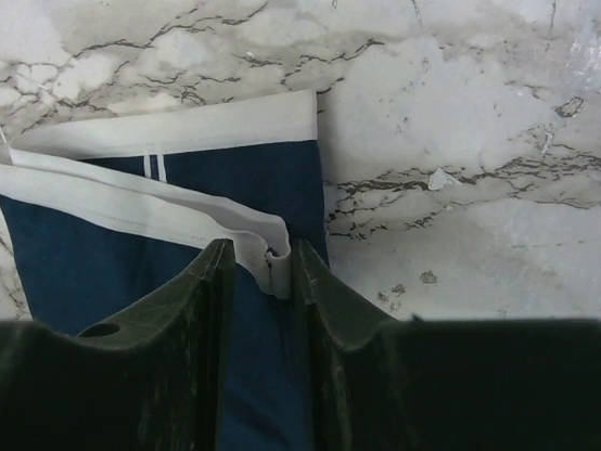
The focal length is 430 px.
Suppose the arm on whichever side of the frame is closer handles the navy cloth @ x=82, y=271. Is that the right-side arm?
no
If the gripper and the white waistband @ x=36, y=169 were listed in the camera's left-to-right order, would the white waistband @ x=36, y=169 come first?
yes
